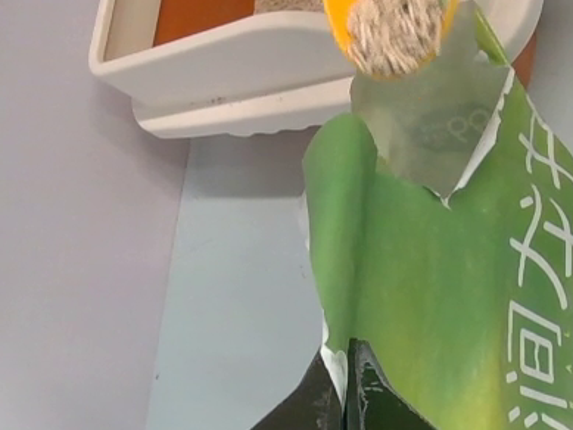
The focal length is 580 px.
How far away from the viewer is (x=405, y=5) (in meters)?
0.172

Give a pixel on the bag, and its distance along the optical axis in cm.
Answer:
(510, 307), 16.3 cm

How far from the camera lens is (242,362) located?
0.550 meters

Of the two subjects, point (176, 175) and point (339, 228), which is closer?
point (339, 228)

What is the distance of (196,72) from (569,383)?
0.349 meters

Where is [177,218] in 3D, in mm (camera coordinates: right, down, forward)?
(-119, 5, 659)

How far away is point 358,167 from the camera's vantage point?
141 millimetres

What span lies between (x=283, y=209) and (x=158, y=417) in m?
0.262

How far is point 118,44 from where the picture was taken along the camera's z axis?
527 millimetres

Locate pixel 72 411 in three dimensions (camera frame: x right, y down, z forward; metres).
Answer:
(-0.205, 0.190, 0.563)

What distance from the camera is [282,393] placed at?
1.676ft

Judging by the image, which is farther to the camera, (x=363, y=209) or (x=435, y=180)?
(x=435, y=180)

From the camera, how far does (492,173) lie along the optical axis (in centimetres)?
17.1

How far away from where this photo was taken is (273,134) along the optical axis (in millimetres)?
591

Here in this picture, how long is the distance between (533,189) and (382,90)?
0.192 feet

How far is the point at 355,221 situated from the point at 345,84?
10.63 inches

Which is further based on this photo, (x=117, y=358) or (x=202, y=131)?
(x=117, y=358)

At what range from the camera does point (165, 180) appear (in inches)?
25.54
